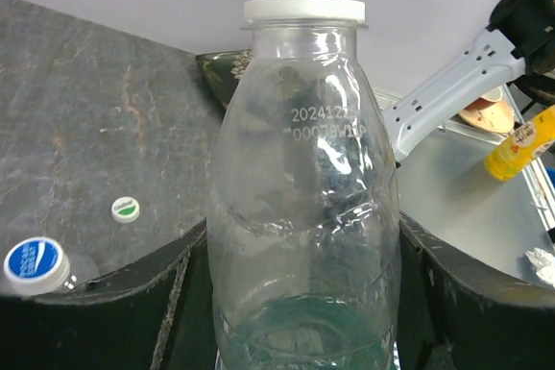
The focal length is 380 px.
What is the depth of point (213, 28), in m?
0.725
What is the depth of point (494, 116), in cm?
90.7
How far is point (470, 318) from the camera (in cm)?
6.3
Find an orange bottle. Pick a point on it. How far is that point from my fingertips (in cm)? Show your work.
Where the fingertips would meet: at (308, 211), depth ≈ 14.9 cm
Orange bottle: at (534, 136), depth ≈ 70.9 cm
Forward = object depth − fingertip depth = 70.9 − 14.9 = 56.0 cm
Right of the fingertips ≈ 42.3 cm
Down from the fingertips ≈ -7.1 cm
Total distance = √(forward² + right² + down²) = √(56.0² + 42.3² + (-7.1)²) = 70.5 cm
